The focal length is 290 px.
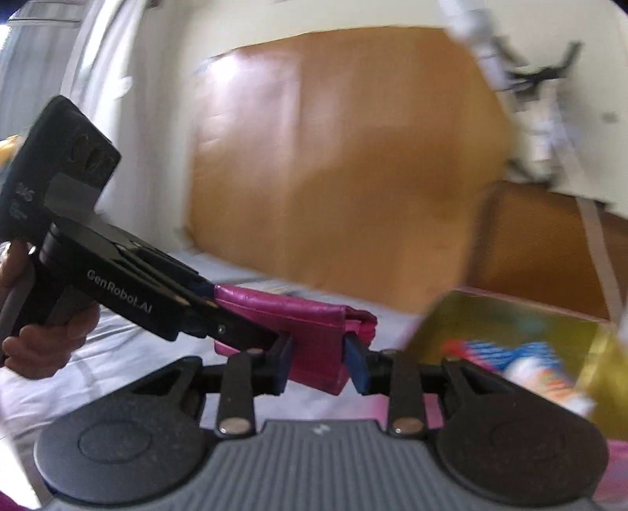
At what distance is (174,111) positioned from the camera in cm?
72.3

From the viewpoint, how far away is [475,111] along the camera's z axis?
386 mm

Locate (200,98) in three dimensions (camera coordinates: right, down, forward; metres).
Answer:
(-0.339, -0.489, 0.668)

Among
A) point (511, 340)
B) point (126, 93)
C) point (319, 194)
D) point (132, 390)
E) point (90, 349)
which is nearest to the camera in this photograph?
point (132, 390)

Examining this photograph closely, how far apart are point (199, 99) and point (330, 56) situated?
41.8cm

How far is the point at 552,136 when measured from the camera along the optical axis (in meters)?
0.299

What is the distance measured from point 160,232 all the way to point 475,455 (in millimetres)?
981

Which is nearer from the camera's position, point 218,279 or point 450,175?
point 450,175

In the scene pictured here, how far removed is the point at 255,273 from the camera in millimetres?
646

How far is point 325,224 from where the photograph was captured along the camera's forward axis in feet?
1.872

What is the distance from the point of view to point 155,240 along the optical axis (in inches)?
33.54

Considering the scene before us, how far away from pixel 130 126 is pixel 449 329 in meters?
1.000

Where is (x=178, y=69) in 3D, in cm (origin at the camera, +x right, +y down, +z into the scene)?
(-45.7, -64.9, 69.0)

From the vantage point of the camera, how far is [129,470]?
0.114ft

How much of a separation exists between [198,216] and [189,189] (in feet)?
0.278

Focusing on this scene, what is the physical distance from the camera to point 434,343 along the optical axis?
0.387m

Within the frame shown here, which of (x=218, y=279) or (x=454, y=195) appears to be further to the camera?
(x=218, y=279)

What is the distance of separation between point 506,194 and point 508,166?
5.7cm

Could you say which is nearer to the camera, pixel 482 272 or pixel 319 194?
pixel 482 272

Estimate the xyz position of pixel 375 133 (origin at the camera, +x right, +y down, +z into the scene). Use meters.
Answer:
(0.097, -0.246, 0.474)

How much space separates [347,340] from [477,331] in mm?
396

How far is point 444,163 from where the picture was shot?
43.7 centimetres

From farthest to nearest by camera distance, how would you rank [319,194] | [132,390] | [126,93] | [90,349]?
[126,93] > [319,194] > [90,349] > [132,390]
